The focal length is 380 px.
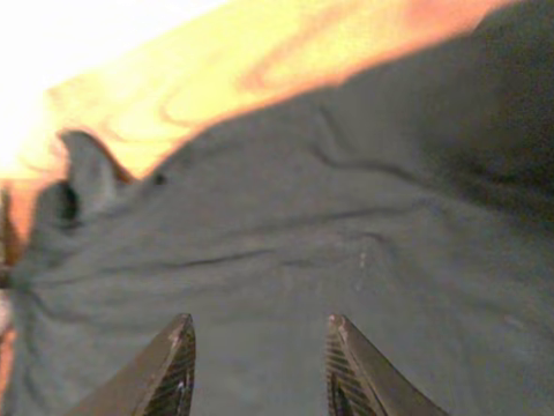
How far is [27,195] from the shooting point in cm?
46.9

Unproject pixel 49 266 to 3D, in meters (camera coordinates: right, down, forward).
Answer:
(-0.254, 0.065, 0.405)

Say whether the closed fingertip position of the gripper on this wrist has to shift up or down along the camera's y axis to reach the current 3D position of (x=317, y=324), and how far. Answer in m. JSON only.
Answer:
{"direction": "down", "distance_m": 0.038}

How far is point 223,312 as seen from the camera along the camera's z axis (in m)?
0.273

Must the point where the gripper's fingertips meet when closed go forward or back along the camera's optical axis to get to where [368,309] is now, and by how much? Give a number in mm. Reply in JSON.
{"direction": "forward", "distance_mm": 127}

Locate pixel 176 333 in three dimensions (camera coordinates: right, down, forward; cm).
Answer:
(-2.2, 2.7, 7.9)

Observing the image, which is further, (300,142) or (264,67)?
(264,67)

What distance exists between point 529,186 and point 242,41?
0.245m

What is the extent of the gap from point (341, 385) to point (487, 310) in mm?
145

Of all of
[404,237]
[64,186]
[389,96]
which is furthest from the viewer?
[64,186]

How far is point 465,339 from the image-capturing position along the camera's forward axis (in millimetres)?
194

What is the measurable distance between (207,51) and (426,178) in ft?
0.773

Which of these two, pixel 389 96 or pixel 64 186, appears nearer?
pixel 389 96

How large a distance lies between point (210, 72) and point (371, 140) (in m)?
0.172

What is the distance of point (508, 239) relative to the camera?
194mm

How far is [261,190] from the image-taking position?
280 millimetres

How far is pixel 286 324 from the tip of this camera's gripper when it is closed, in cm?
15.7

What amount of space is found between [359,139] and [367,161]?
0.055ft

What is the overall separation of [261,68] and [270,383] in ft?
0.775

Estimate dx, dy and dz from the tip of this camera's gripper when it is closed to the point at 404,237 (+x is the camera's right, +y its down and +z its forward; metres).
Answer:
(0.078, -0.017, 0.125)

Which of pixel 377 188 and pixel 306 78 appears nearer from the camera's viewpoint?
pixel 377 188

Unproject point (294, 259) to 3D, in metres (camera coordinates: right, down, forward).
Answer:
(0.012, 0.034, 0.253)

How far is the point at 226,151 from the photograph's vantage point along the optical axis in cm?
30.6

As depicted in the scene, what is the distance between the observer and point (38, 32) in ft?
1.346

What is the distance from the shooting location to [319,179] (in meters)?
0.257

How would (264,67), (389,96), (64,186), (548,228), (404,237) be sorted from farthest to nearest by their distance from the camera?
1. (64,186)
2. (264,67)
3. (389,96)
4. (404,237)
5. (548,228)

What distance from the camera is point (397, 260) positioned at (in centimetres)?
21.9
